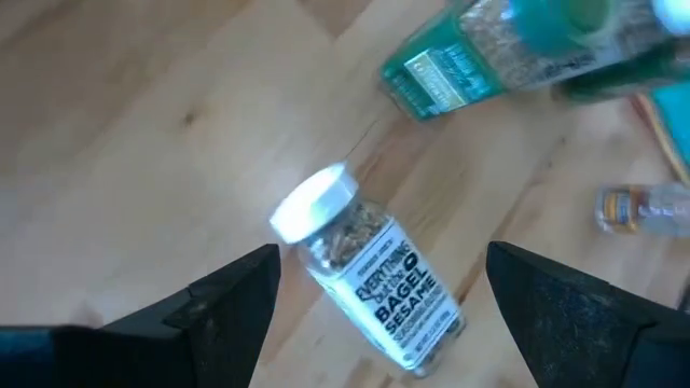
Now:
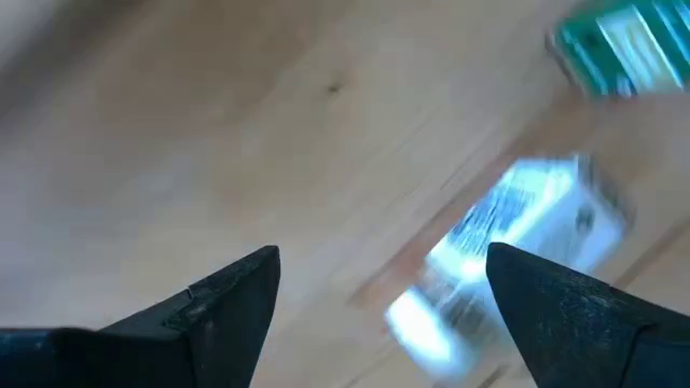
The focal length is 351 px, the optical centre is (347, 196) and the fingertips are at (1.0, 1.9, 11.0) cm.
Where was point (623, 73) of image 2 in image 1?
[432, 102]
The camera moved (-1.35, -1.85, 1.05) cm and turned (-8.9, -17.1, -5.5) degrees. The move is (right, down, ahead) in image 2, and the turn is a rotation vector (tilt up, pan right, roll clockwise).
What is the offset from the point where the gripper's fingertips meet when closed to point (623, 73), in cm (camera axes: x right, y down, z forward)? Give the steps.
In image 1: (432, 102)
Lens distortion: too large to triangulate
Estimated depth ≈ 15.1 cm
Right of the camera ≈ 12.1 cm
Down from the camera ≈ -5.4 cm
Offset = (right, down, depth) - fingertips = (12.1, -5.4, 15.1) - (1.0, 1.9, 11.0) = (11.1, -7.3, 4.1) cm
Between the fingers? no
